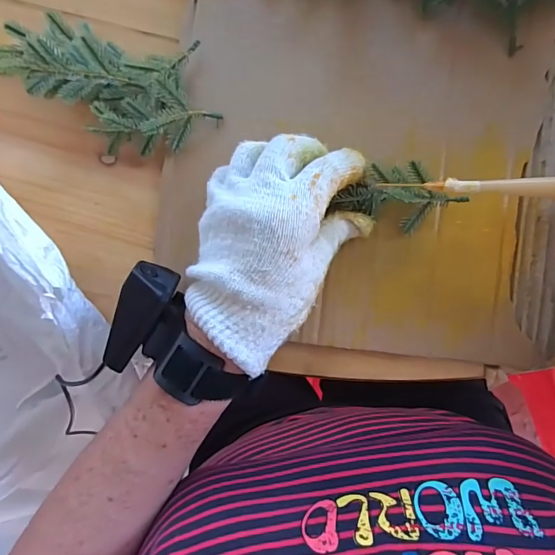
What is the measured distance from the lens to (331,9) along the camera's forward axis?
0.939 feet

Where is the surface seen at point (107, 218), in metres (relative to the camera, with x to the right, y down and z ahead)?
(-0.126, -0.044, 0.323)

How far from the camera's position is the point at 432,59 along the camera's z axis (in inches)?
10.81

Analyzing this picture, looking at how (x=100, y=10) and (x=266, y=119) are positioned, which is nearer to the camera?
(x=266, y=119)

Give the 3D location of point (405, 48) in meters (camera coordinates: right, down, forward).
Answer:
(0.091, -0.159, 0.279)

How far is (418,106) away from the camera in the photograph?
27.6 cm

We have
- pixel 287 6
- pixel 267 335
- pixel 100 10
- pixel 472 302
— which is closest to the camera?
pixel 267 335

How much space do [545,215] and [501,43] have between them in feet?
0.40

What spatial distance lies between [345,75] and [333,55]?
1.6 centimetres

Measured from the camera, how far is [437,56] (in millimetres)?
274

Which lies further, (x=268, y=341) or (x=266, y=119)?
(x=266, y=119)

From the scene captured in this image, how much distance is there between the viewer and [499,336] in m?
0.26

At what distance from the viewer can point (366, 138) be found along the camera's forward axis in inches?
11.30

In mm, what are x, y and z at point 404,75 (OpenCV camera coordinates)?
(90, -140, 278)

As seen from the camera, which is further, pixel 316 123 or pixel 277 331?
pixel 316 123

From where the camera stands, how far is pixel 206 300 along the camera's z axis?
0.792 feet

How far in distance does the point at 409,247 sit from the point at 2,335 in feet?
1.75

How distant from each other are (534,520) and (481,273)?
0.479 feet

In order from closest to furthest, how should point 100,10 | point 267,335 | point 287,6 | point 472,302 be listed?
1. point 267,335
2. point 472,302
3. point 287,6
4. point 100,10

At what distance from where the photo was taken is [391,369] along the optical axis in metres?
0.28

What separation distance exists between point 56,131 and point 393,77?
10.23 inches

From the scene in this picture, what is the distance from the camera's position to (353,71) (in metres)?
0.28

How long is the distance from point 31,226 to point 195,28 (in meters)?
0.18
